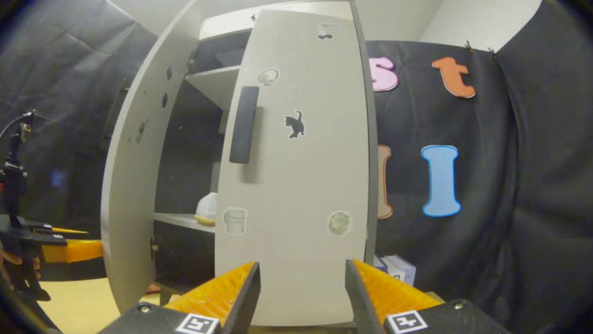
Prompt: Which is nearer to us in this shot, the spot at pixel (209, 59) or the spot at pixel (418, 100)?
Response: the spot at pixel (209, 59)

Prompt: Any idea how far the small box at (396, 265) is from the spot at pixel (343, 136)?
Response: 337mm

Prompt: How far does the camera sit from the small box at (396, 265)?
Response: 401mm

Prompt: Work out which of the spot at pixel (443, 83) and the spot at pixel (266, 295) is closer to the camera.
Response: the spot at pixel (266, 295)

